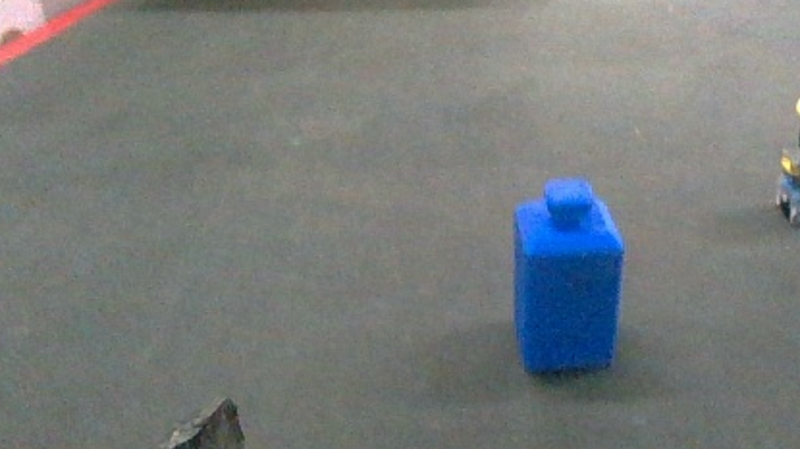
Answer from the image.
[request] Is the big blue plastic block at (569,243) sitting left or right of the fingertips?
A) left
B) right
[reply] B
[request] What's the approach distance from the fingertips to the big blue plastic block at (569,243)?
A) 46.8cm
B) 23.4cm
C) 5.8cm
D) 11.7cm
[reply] B
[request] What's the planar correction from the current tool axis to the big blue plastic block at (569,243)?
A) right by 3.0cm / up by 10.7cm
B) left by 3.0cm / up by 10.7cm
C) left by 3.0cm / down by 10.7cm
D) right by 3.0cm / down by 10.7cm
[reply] D
